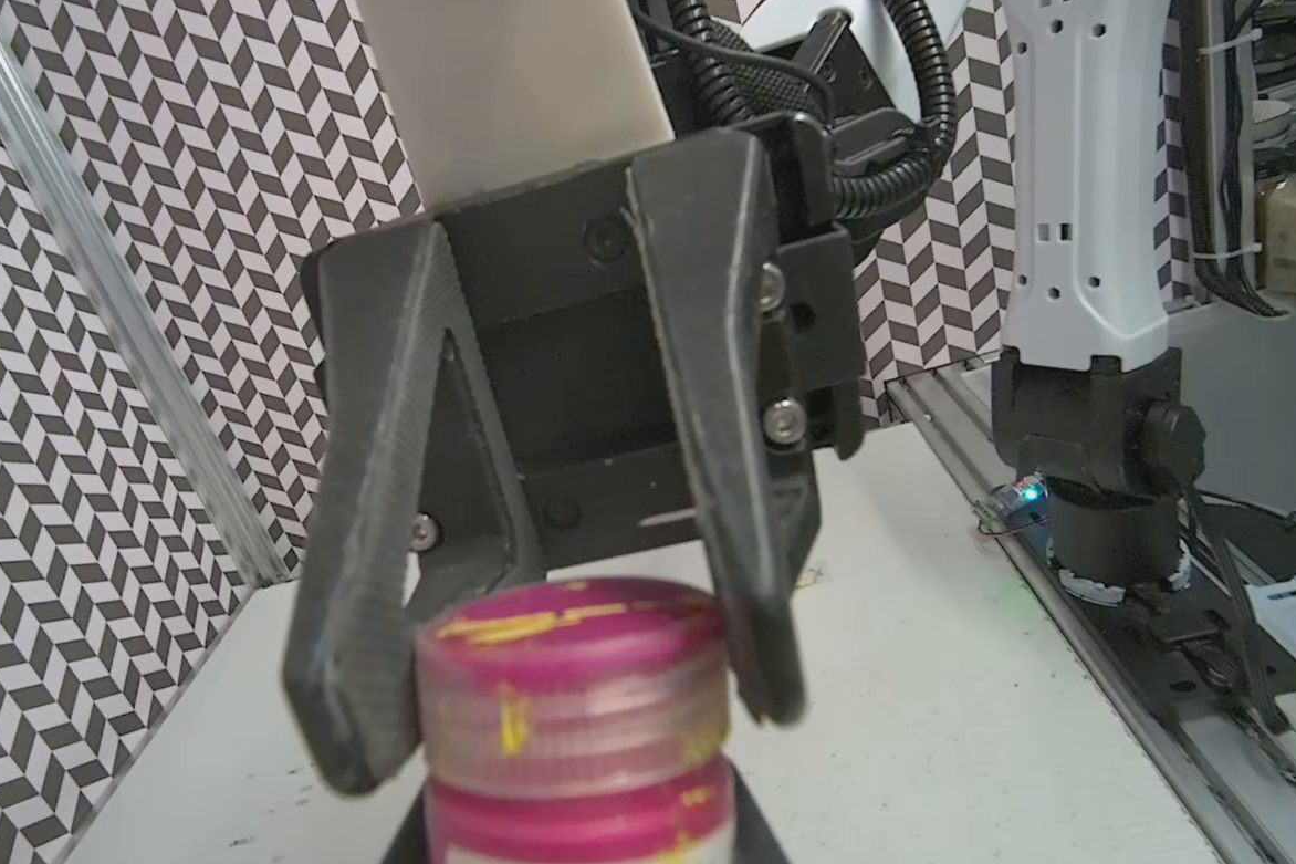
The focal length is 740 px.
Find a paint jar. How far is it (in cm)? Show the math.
Pixel: (572, 674)
Edge pixels: (426, 786), (730, 771)
Span in the image = √((730 − 426)² + (786 − 771)²) = 304 px
Actual span ≈ 2.9 cm
Distance = focal length × actual span ÷ span in the image = 740 × 2.9 ÷ 304 = 7.1 cm
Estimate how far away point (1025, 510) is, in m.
0.493
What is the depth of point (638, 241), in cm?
10.6
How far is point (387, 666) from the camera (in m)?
0.080
